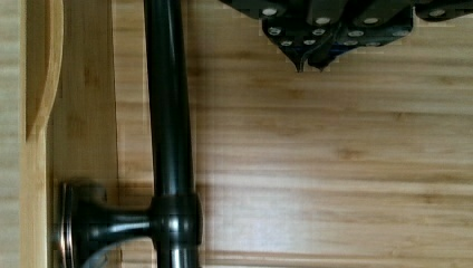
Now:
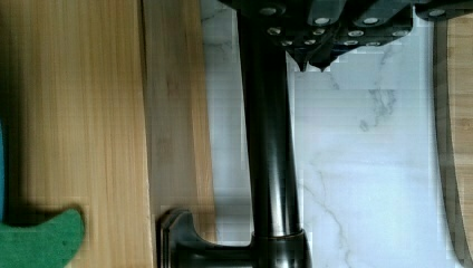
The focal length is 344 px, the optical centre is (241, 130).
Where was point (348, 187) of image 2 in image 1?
out of view
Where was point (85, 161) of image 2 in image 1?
out of view
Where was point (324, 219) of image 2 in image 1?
out of view
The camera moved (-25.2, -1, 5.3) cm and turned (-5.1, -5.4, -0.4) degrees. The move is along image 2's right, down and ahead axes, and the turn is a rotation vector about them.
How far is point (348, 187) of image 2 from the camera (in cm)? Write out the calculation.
Match in image 1: out of view, so can't triangulate
Depth ~ 21.7 cm
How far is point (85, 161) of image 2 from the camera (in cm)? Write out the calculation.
Match in image 1: out of view, so can't triangulate
Depth ~ 11.3 cm
